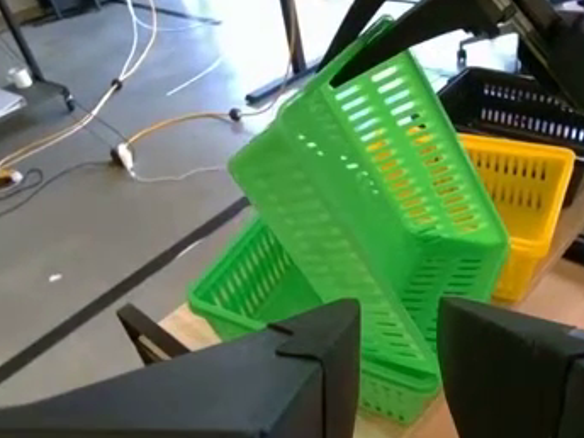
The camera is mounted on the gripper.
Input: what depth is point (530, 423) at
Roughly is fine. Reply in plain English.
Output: 7 centimeters from the camera.
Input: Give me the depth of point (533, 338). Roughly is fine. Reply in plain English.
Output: The depth is 7 centimeters.
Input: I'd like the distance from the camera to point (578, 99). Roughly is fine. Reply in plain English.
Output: 25 centimeters from the camera.
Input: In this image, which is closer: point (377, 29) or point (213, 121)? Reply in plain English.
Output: point (377, 29)
